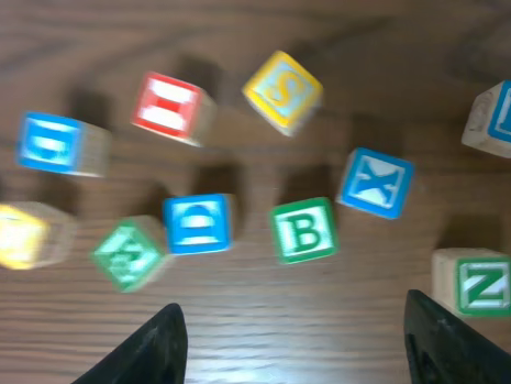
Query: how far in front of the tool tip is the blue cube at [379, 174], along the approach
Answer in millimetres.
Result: about 98 mm
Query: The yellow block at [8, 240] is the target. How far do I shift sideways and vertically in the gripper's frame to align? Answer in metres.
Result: left by 0.151 m; down by 0.030 m
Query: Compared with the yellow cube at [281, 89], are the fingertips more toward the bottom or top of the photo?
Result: bottom
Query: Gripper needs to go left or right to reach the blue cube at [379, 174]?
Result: right
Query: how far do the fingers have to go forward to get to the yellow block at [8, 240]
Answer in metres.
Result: about 0.092 m
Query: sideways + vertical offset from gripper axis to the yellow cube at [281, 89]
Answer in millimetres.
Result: left by 2 mm; up by 45 mm
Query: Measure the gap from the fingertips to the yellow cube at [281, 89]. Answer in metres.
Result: about 0.126 m
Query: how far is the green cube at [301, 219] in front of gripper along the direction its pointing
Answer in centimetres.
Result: about 9.1 cm
